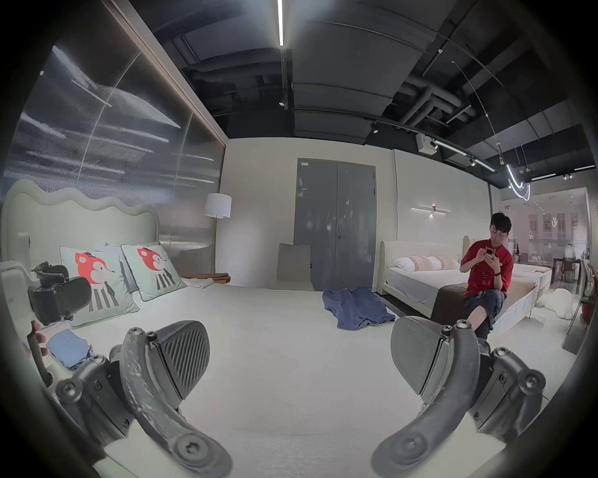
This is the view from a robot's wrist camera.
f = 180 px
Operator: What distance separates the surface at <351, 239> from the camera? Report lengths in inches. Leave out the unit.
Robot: 115.5
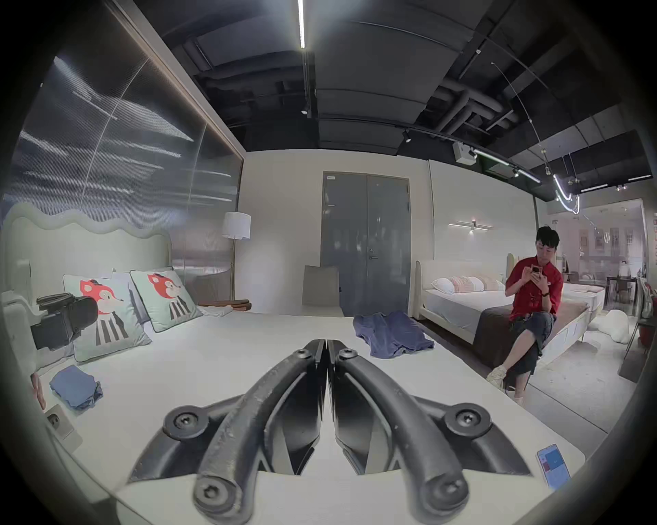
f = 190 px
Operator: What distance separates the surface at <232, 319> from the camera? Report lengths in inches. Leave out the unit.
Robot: 44.7
